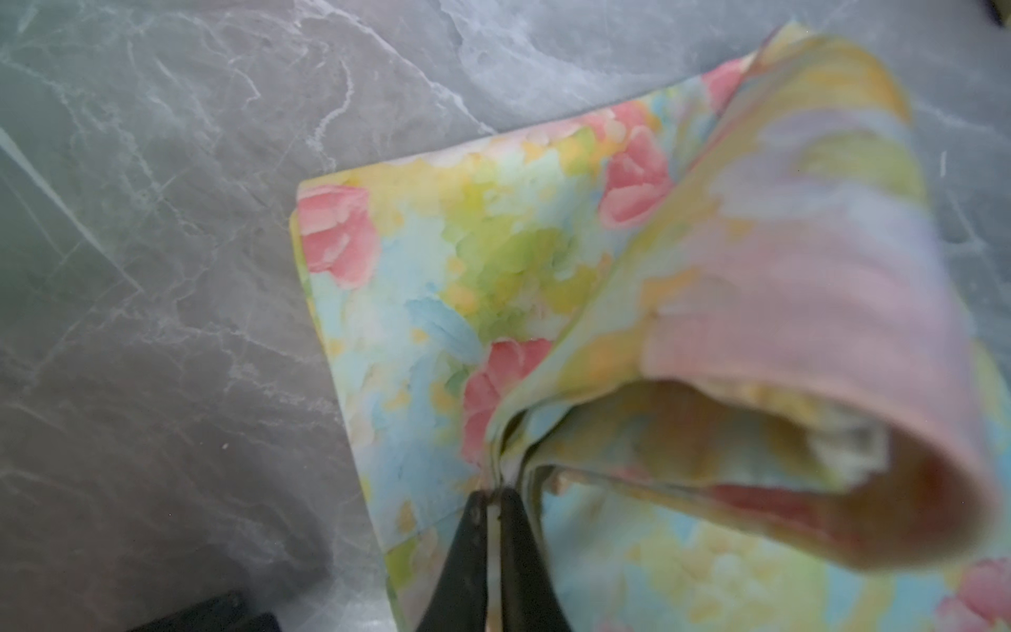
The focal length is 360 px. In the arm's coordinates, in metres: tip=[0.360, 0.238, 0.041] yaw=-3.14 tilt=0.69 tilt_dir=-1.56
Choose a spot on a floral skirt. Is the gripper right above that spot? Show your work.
Floral skirt: pixel (437, 274)
Where the gripper would land: (490, 482)
Gap right in the picture ≈ -0.017 m
Gap up in the picture ≈ 0.064 m
Picture right, in the arm's axes = (cos(yaw), sin(yaw)) = (cos(-3.14), sin(-3.14)) = (-1.000, -0.002)
Picture up, in the arm's axes = (-sin(yaw), cos(yaw)) = (0.002, -1.000)
Move = gap right × picture right + gap up × picture up = -0.017 × (-1.000, -0.002) + 0.064 × (0.002, -1.000) = (0.017, -0.064) m
New position = tip + move = (0.360, 0.238) + (0.017, -0.064) = (0.377, 0.174) m
Length of the move = √(0.017² + (-0.064)²) = 0.066 m
Lined up (within 0.02 m)? 0.066 ≥ 0.02, so no
